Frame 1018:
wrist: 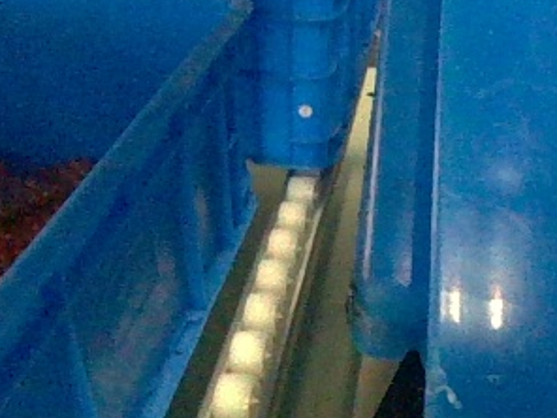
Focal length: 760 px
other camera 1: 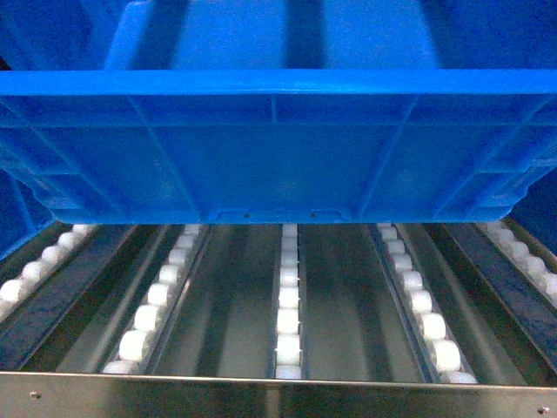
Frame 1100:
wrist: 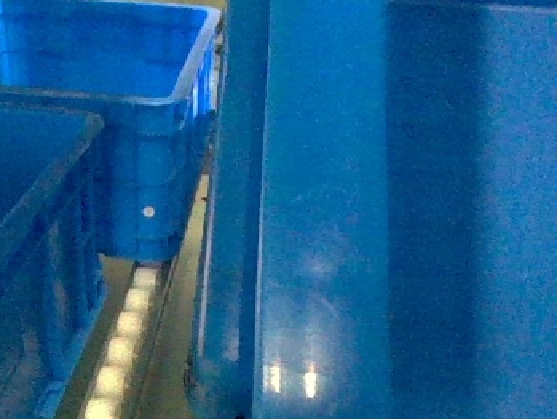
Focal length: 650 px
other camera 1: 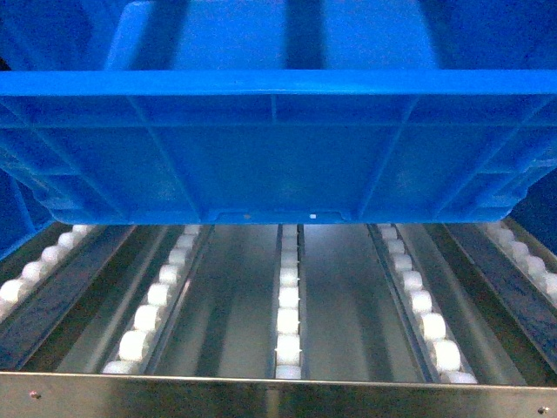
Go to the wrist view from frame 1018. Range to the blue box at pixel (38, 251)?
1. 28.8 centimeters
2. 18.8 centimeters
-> 1
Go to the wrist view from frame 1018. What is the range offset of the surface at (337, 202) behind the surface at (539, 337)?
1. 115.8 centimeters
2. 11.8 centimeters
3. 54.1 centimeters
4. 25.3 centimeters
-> 3
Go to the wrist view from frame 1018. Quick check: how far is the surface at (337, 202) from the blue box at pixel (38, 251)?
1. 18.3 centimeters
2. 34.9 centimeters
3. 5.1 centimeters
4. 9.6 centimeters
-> 2
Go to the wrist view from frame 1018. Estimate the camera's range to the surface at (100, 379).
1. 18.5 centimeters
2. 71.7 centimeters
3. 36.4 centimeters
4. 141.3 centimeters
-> 3
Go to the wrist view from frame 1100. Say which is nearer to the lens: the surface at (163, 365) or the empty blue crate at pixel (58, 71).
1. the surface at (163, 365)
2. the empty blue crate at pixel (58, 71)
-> 1
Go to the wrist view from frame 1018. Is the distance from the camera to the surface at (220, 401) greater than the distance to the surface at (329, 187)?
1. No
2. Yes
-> 1
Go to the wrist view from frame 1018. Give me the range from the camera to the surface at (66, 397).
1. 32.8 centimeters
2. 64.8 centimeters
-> 1
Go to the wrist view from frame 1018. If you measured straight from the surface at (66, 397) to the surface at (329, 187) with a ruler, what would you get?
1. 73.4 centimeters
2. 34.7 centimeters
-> 2
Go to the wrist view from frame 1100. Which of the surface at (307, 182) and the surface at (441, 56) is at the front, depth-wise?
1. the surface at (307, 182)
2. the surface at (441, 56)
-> 1
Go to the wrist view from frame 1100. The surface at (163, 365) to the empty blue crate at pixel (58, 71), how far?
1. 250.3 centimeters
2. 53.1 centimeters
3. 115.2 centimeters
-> 2
